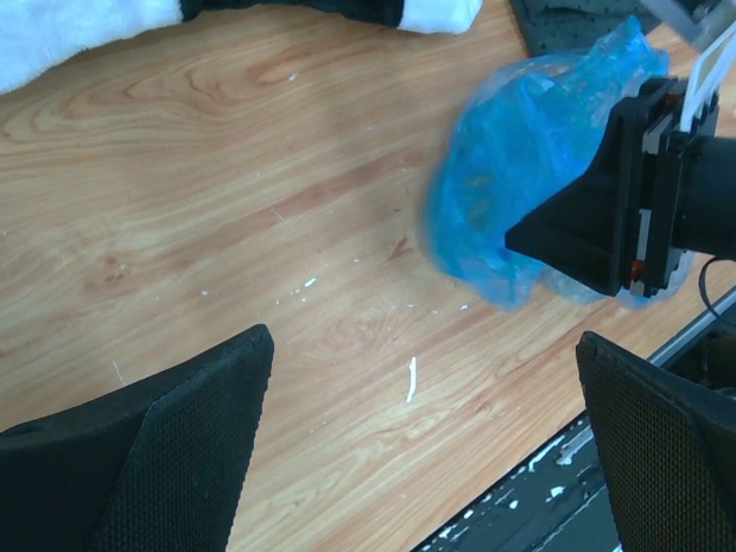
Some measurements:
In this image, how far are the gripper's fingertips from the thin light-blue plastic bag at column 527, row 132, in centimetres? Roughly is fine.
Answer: About 24 centimetres from the thin light-blue plastic bag at column 527, row 132.
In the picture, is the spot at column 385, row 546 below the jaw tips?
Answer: Yes.
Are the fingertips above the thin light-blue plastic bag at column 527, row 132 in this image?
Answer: No.
